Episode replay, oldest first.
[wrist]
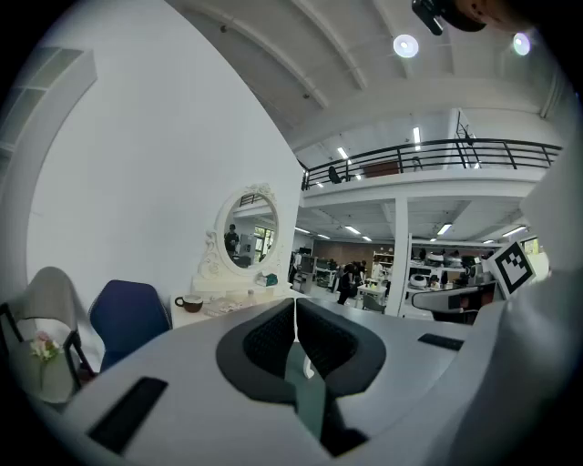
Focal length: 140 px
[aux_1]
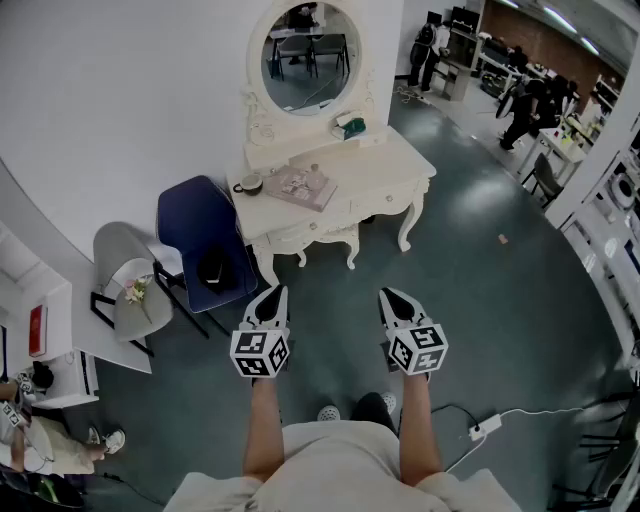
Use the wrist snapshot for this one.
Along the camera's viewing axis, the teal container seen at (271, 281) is 964 millimetres out.
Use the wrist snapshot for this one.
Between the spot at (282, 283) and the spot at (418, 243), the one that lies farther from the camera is the spot at (418, 243).
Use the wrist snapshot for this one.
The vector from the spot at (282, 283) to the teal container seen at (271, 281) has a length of 146 millimetres.
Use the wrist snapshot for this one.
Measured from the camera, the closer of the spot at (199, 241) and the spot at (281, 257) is the spot at (199, 241).
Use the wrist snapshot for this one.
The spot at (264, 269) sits 1053 millimetres from the camera.
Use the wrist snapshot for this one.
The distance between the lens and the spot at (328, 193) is 3169 millimetres.
